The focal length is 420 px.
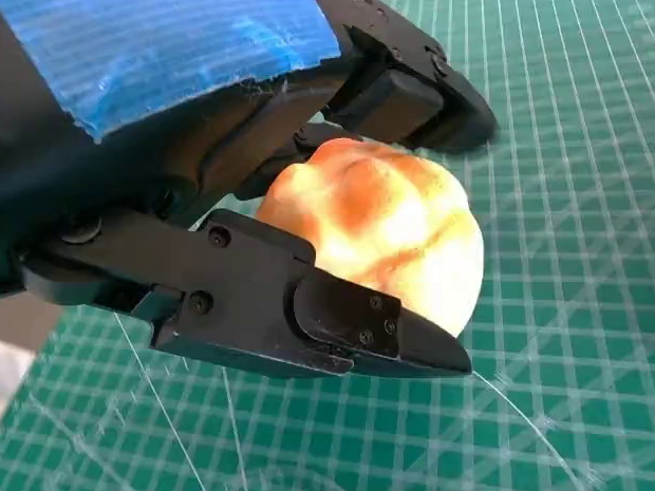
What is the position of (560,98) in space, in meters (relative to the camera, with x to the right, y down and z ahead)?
(0.101, -0.063, 0.179)

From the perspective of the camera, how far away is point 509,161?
0.167 meters

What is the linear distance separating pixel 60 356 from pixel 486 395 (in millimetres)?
162

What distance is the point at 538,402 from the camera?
0.115 meters

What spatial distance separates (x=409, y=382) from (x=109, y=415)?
107mm

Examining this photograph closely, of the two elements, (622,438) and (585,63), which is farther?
(585,63)

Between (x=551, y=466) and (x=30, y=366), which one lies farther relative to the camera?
(x=30, y=366)

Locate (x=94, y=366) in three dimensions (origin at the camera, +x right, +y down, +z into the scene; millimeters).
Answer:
(-91, 47, 159)

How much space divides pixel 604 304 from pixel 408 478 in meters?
0.078

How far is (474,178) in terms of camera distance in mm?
166

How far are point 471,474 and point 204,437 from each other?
0.268 ft

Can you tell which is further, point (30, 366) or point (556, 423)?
point (30, 366)

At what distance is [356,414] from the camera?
124 millimetres

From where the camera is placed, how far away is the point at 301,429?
0.126m

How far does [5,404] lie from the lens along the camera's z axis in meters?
0.159

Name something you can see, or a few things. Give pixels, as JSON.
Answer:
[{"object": "bread roll", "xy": [393, 232]}]

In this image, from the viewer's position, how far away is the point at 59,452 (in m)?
0.142

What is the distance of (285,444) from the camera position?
0.124m
